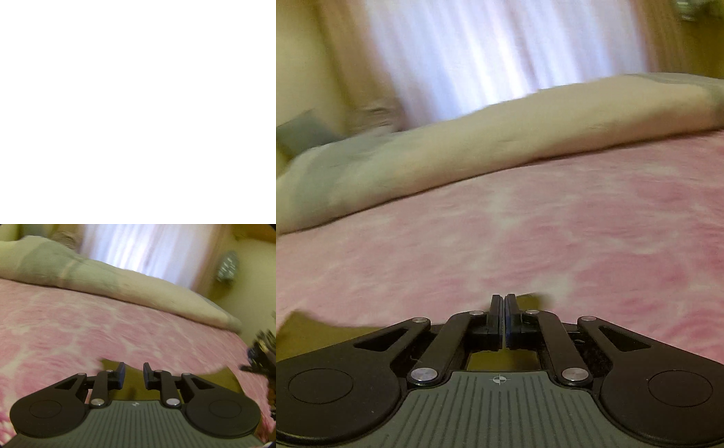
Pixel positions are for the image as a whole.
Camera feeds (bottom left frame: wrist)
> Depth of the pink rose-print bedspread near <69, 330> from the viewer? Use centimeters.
It's 29.0 cm away.
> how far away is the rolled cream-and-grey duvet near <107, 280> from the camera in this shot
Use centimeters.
The rolled cream-and-grey duvet near <107, 280> sits about 54.1 cm away.
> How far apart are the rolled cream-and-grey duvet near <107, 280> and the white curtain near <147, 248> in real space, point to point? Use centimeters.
roughly 130.7 cm
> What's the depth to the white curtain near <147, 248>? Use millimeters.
The white curtain near <147, 248> sits about 1442 mm away.
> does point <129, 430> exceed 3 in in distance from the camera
No
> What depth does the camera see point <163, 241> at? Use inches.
54.9 in from the camera.
